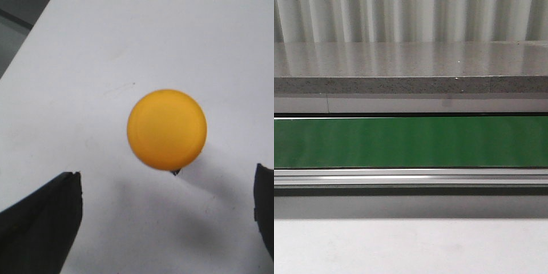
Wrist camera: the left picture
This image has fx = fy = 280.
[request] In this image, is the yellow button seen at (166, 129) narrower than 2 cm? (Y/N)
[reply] N
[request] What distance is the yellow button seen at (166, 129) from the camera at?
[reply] Estimated at 132 mm.
